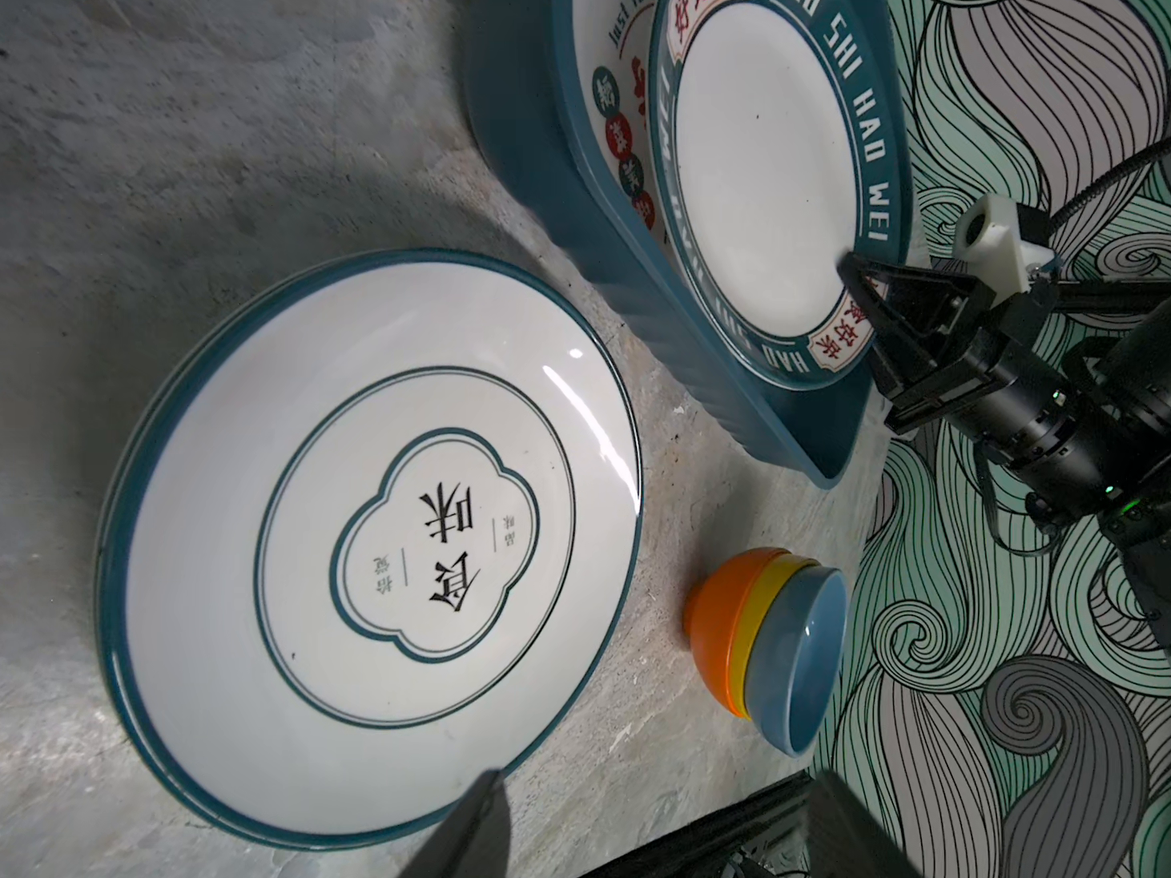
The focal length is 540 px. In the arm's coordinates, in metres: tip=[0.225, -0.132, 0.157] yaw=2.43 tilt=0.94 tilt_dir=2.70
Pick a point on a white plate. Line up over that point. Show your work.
White plate: pixel (373, 513)
Spot straight below the gripper: (307, 584)
Offset right in the picture ≈ 0.024 m
Offset up in the picture ≈ 0.017 m
Picture right, in the arm's axes = (cos(yaw), sin(yaw)) = (cos(2.43), sin(2.43)) = (-0.757, 0.653)
Picture up, in the arm's axes = (-sin(yaw), cos(yaw)) = (-0.653, -0.757)
Move = offset right × picture right + offset up × picture up = 0.024 × (-0.757, 0.653) + 0.017 × (-0.653, -0.757) = (-0.029, 0.003) m
Target = tip + move = (0.225, -0.132) + (-0.029, 0.003) = (0.196, -0.129) m
Distance to move = √((-0.029)² + 0.003²) = 0.029 m
Lined up to begin with (within 0.02 m)? 0.029 ≥ 0.02, so no
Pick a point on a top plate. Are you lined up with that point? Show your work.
Top plate: pixel (774, 119)
Spot straight below the gripper: (307, 584)
Offset right in the picture ≈ 0.223 m
Offset up in the picture ≈ 0.175 m
Picture right, in the arm's axes = (cos(yaw), sin(yaw)) = (cos(2.43), sin(2.43)) = (-0.757, 0.653)
Picture up, in the arm's axes = (-sin(yaw), cos(yaw)) = (-0.653, -0.757)
Move = offset right × picture right + offset up × picture up = 0.223 × (-0.757, 0.653) + 0.175 × (-0.653, -0.757) = (-0.283, 0.013) m
Target = tip + move = (0.225, -0.132) + (-0.283, 0.013) = (-0.058, -0.119) m
Distance to move = √((-0.283)² + 0.013²) = 0.283 m
Lined up (within 0.02 m)? 0.283 ≥ 0.02, so no
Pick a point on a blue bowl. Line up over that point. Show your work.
Blue bowl: pixel (800, 640)
Spot straight below the gripper: (307, 584)
Offset right in the picture ≈ 0.216 m
Offset up in the picture ≈ -0.087 m
Picture right, in the arm's axes = (cos(yaw), sin(yaw)) = (cos(2.43), sin(2.43)) = (-0.757, 0.653)
Picture up, in the arm's axes = (-sin(yaw), cos(yaw)) = (-0.653, -0.757)
Move = offset right × picture right + offset up × picture up = 0.216 × (-0.757, 0.653) + (-0.087) × (-0.653, -0.757) = (-0.107, 0.207) m
Target = tip + move = (0.225, -0.132) + (-0.107, 0.207) = (0.118, 0.075) m
Distance to move = √((-0.107)² + 0.207²) = 0.233 m
Lined up to begin with (within 0.02 m)? 0.233 ≥ 0.02, so no
